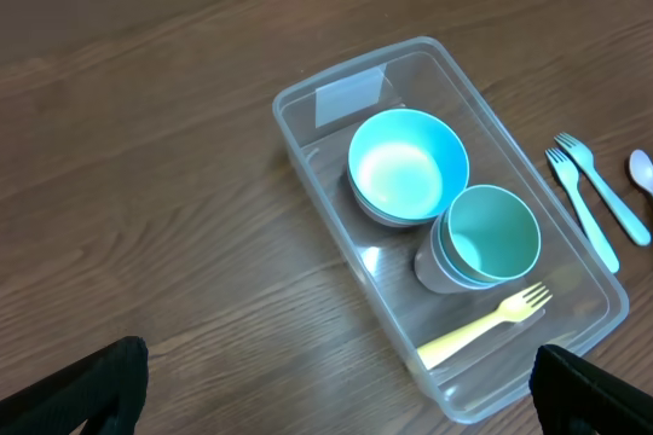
Measured from the fingertips, the container at column 403, row 76 is 38.4 cm away.
Measured from the fingertips, the blue bowl at column 408, row 158 is 36.3 cm away.
